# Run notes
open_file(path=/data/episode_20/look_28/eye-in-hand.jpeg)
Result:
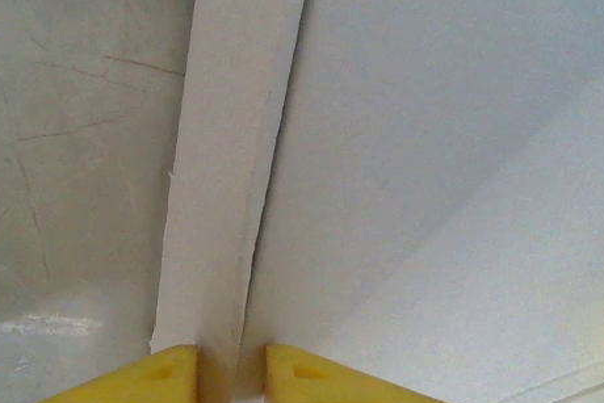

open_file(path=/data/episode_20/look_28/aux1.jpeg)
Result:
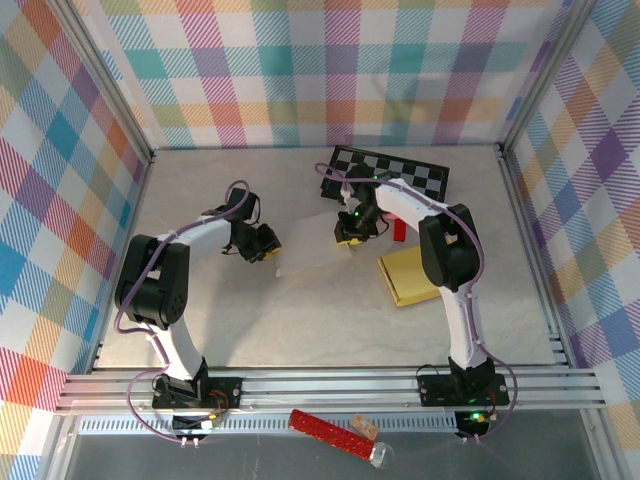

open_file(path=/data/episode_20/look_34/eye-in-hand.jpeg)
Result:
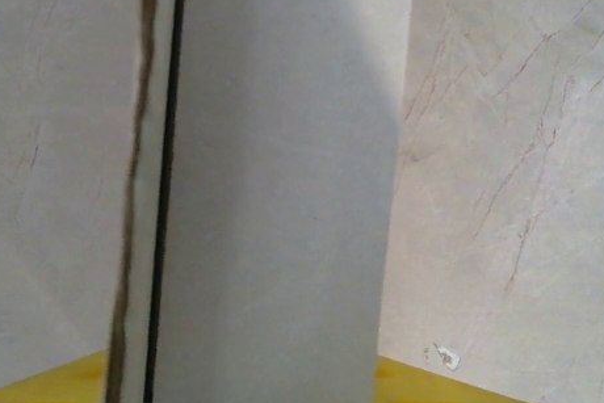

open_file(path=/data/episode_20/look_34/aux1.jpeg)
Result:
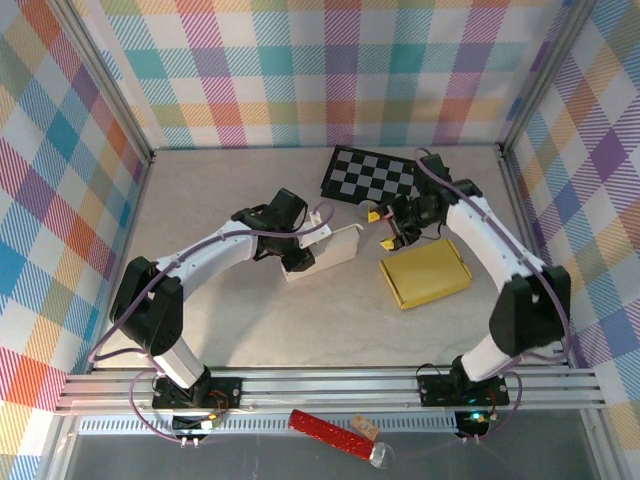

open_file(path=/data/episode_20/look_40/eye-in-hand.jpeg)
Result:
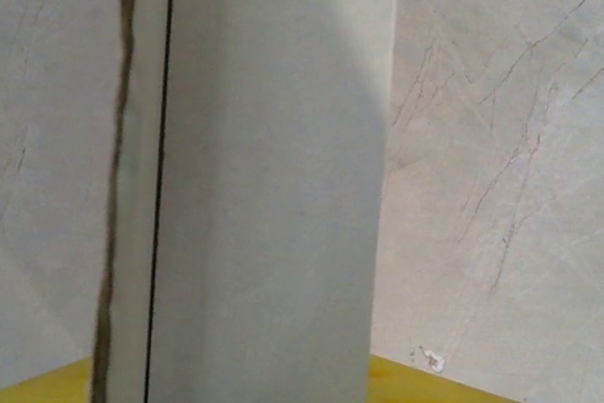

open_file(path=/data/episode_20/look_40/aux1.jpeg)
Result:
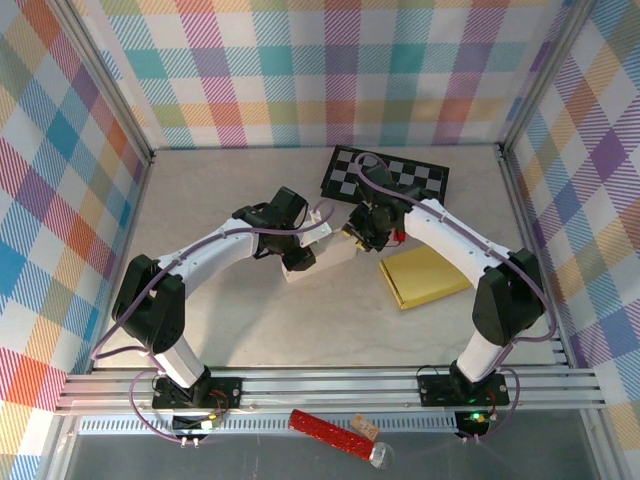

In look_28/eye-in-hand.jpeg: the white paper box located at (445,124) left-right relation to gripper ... right
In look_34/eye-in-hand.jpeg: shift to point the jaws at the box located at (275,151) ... 0.2 in right, then 2.0 in up
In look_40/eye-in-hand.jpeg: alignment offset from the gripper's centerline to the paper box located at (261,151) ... 0.1 in right, then 1.9 in up
